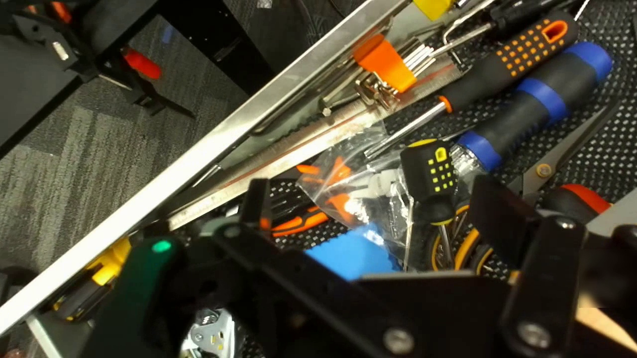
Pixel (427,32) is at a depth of 32 cm.
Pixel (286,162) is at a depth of 30 cm.
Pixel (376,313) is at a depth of 7 cm.
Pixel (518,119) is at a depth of 28 cm.
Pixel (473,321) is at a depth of 8 cm.
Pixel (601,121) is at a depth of 30 cm.
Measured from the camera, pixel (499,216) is 13 cm away.
